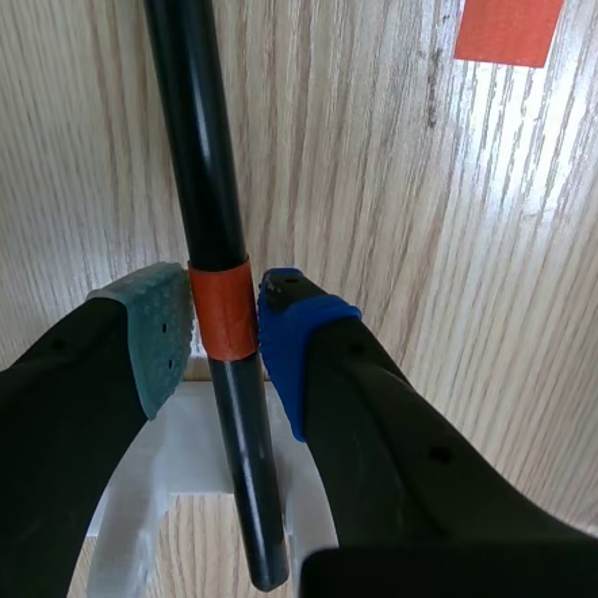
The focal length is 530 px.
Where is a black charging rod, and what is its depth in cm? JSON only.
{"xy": [187, 126], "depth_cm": 9.1}
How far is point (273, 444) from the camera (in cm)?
13.6
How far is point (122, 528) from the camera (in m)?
0.12
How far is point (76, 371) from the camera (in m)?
0.08
